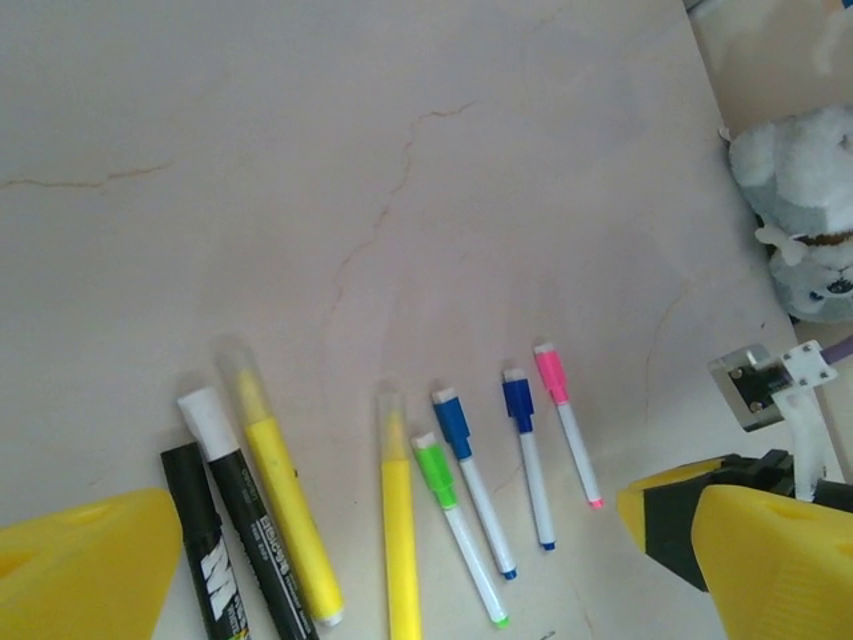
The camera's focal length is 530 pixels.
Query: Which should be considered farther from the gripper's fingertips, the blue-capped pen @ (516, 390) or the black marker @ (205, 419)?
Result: blue-capped pen
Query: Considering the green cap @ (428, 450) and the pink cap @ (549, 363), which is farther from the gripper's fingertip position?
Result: pink cap
